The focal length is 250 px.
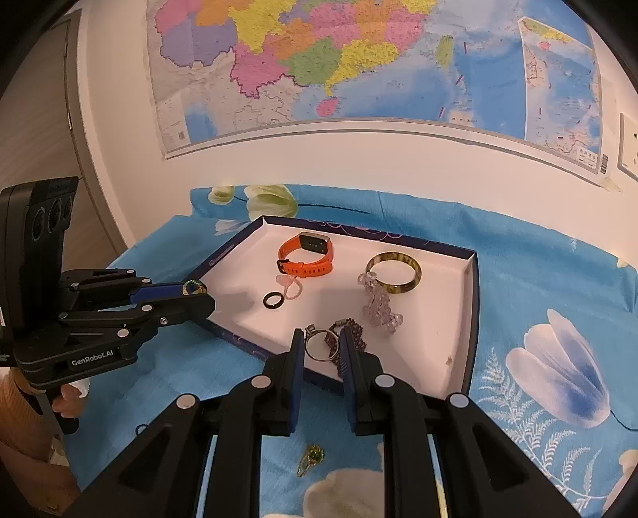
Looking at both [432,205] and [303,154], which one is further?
[303,154]

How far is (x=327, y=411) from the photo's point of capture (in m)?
0.161

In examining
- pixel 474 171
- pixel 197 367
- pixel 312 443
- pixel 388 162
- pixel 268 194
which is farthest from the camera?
pixel 268 194

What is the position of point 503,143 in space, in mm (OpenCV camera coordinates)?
(231, -168, 209)

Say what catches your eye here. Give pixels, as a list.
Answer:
- silver ring [319, 346]

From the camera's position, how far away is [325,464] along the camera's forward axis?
0.130 m

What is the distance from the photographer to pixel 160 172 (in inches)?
22.70

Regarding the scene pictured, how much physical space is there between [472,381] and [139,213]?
1195mm

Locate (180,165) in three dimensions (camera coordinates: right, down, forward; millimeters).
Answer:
(-365, -288, 517)

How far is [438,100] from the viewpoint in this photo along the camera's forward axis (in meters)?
0.220

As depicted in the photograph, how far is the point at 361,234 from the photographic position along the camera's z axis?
29.3 cm

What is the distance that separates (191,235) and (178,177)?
0.280 m

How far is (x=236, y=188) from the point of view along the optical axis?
458 mm

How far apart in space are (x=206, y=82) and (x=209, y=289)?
1.361ft

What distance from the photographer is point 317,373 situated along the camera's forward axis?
0.156 metres

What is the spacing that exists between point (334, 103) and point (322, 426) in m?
0.379

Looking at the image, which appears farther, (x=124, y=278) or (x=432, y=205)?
(x=432, y=205)

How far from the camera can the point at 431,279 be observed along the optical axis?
0.814ft
